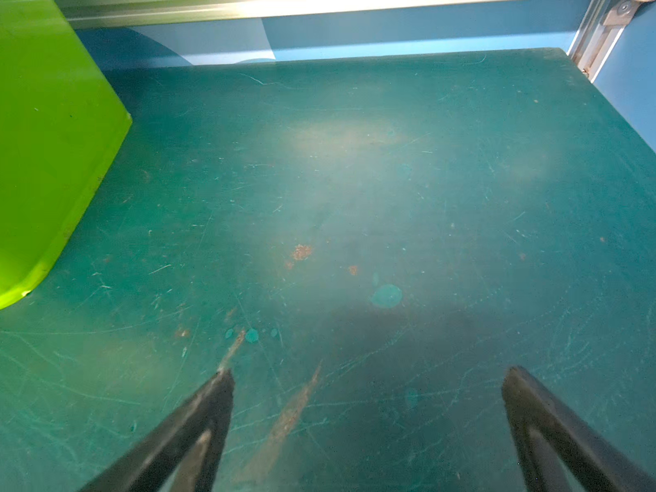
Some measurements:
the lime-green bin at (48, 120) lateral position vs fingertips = Left: 10 in
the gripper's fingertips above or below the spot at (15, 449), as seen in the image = Above
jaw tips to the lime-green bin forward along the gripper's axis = 7 in
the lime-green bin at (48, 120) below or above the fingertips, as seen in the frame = Above
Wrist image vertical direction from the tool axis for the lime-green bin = Up
